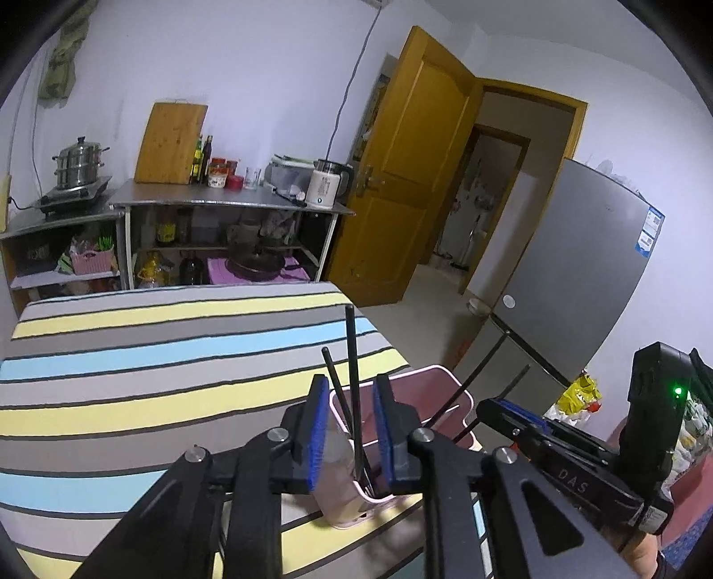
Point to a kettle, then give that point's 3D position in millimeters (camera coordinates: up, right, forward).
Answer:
[327, 183], at (601, -120, 1196)

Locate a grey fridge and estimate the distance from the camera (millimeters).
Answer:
[579,275], 754 millimeters

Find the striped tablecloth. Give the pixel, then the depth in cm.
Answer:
(133, 391), 26.6 cm

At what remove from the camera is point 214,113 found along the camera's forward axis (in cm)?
101.5

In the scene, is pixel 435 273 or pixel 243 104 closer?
pixel 243 104

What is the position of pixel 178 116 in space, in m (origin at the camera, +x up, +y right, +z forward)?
(0.968, -0.873, 0.893)

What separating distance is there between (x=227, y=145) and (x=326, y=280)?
102.8 cm

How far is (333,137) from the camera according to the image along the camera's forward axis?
1486mm

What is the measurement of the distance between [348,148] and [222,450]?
181.8cm

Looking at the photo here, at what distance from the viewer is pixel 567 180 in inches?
28.58

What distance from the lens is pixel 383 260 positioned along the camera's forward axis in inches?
74.53

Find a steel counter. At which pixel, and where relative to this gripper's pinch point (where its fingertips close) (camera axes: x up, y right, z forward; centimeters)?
[223,202], offset (48.0, -53.8, 85.2)

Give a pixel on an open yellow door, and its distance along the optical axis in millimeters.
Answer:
[414,169], 1536 millimeters

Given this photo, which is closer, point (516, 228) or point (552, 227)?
point (552, 227)

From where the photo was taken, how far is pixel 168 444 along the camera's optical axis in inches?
9.27

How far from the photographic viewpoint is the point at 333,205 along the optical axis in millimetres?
1314

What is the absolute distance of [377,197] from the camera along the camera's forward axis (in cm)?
152.2

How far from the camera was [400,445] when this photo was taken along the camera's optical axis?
7.7 cm

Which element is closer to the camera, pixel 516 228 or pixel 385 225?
pixel 385 225

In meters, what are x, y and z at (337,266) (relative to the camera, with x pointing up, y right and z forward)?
(0.269, -0.098, 1.674)

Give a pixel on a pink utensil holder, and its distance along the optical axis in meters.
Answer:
(352,485), 0.185 meters

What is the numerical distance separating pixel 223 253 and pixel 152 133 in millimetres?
817

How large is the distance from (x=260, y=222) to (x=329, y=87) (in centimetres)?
94.8
